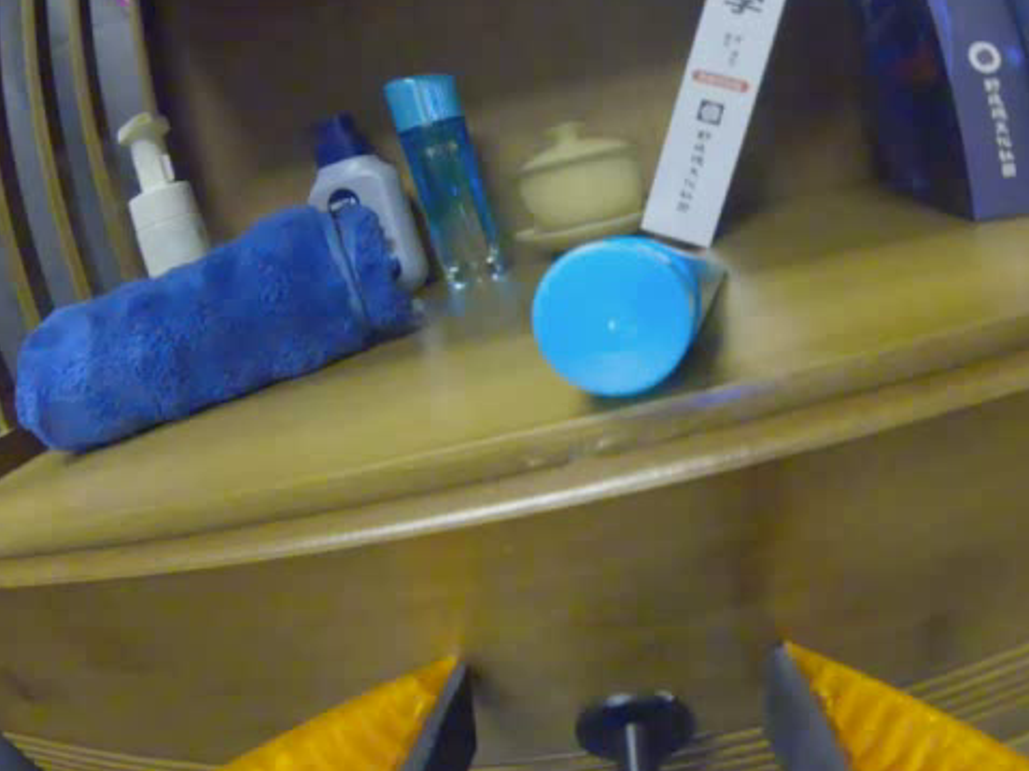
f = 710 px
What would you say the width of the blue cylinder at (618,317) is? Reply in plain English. To fit around the blue cylinder at (618,317), the fingers should spread 3.4 cm.
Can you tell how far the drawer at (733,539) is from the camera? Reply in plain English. The distance from the camera to the drawer at (733,539) is 13.6 cm.
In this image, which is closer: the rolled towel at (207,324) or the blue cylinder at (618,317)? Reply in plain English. Of the blue cylinder at (618,317) and the rolled towel at (207,324), the one nearer the lens is the blue cylinder.
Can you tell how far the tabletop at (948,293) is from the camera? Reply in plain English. In camera coordinates, the tabletop at (948,293) has a depth of 16.3 cm.
